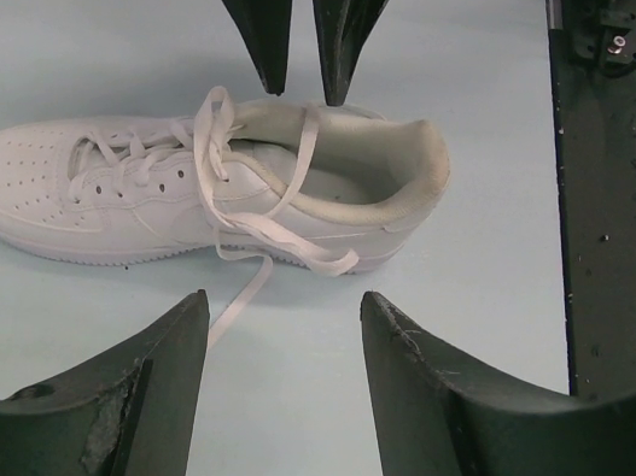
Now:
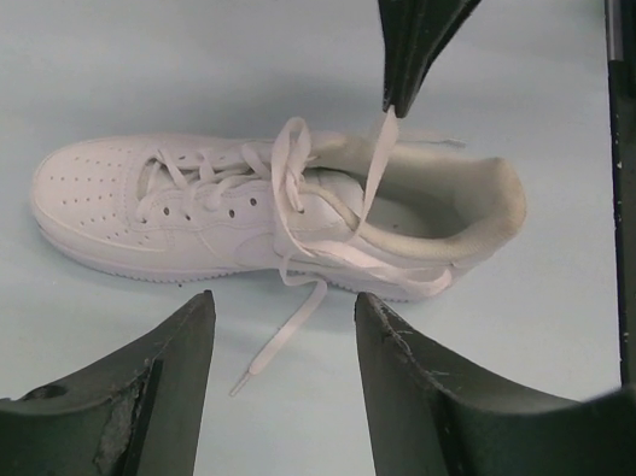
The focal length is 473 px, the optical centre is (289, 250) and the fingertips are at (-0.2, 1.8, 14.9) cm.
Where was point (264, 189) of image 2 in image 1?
[189, 160]
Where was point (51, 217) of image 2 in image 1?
out of view
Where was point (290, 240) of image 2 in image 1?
[211, 209]
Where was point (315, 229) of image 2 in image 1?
[242, 197]
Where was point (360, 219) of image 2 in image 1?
[288, 187]
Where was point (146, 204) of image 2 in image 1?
[78, 183]
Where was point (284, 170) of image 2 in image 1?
[207, 140]
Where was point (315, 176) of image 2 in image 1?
[249, 149]
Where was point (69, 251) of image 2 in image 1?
[8, 237]
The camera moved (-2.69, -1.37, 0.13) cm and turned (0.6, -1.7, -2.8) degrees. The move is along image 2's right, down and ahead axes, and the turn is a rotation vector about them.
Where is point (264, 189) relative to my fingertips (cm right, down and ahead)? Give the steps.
Same point in image 1: (189, 160)
Lens distortion: small
Corrected for the turn = (189, 160) rotated by (-0.6, 1.7, 2.8) degrees = (208, 161)
Parallax in x = 208 - 264 = -56 px
Pixels from centre = 208 - 289 = -81 px
Depth = (focal length * move right - pixels from centre * move ahead) / parallax = (473 * (-2.69) - (-81) * 0.13) / (-56) = (-1272.37 - (-10.53)) / (-56) = -1261.84 / (-56) = 22.5 cm
Right of the camera = (x - centre x) * depth / focal length = (264 - 289) * 22.5 / 473 = -1.2 cm
Down from the camera = (y - centre y) * depth / focal length = (189 - 250) * 22.5 / 473 = -2.9 cm
From the fingertips = (right, down, depth) - fingertips = (-1.2, -2.9, 22.5) - (-0.2, 1.8, 14.9) = (-1.0, -4.7, 7.6) cm
Is that point where the fingertips would close? no
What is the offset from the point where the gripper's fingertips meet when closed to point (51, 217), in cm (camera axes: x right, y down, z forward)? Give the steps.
Same point in image 1: out of view, so can't triangulate
Depth ≈ 27.3 cm
Right of the camera = (x - centre x) * depth / focal length = (51 - 289) * 27.3 / 473 = -13.7 cm
Down from the camera = (y - centre y) * depth / focal length = (217 - 250) * 27.3 / 473 = -1.9 cm
From the fingertips = (right, down, depth) - fingertips = (-13.7, -1.9, 27.3) - (-0.2, 1.8, 14.9) = (-13.5, -3.7, 12.4) cm
Is that point where the fingertips would close? no
